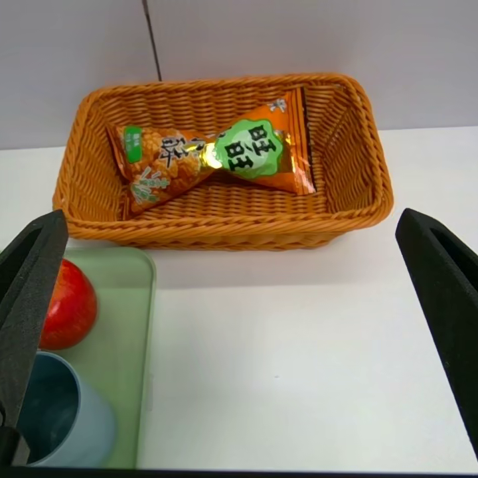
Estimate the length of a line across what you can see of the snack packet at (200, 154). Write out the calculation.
Physical size ≈ 19.6 cm
Opposite edges: (118, 165), (307, 140)
Apparent size = √((307 − 118)² + (165 − 140)²) = 191 px
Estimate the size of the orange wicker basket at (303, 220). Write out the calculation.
Physical size ≈ 29.3 cm
Opposite edges: (59, 176), (383, 156)
Apparent size = √((383 − 59)² + (176 − 156)²) = 325 px
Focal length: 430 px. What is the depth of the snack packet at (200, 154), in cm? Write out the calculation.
Depth = focal length × physical size / apparent size = 430 × 19.6 / 191 = 44.1 cm
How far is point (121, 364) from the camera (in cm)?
38.7
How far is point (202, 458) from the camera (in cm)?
33.9
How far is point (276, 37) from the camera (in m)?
0.417
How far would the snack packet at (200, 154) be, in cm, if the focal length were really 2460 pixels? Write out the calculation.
Depth = focal length × physical size / apparent size = 2460 × 19.6 / 191 = 252.4 cm
